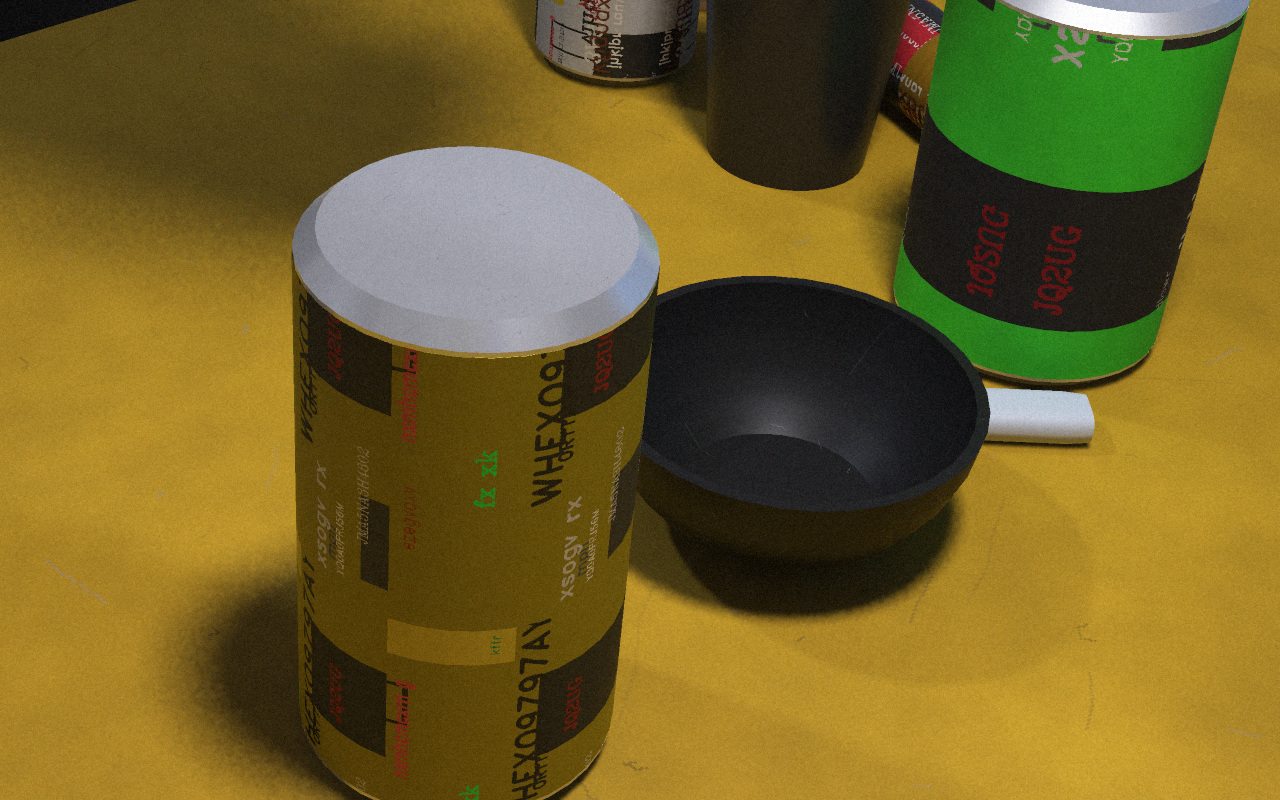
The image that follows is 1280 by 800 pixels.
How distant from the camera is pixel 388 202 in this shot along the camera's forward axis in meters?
0.383

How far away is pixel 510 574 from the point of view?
38.6 cm

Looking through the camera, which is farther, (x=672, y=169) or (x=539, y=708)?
(x=672, y=169)

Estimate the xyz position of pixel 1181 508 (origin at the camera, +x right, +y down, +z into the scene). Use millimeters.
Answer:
(136, 27, 530)

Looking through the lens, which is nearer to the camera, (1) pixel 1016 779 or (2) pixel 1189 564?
(1) pixel 1016 779

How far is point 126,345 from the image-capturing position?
1.797ft

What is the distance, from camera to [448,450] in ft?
1.205

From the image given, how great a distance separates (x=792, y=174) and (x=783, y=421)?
0.125 metres

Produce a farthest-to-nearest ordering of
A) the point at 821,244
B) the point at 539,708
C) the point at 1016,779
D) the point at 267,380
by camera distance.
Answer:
the point at 821,244
the point at 267,380
the point at 1016,779
the point at 539,708

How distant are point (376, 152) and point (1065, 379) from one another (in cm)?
21.7

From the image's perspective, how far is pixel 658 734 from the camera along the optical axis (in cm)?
45.1

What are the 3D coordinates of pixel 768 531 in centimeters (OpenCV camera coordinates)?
(2.8, 2.9, 46.3)

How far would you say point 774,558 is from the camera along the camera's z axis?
475mm

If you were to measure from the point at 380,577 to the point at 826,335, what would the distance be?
0.179 metres

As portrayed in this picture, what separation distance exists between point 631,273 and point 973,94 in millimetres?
186

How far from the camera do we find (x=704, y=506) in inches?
18.29

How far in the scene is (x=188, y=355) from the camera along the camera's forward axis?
0.546 meters
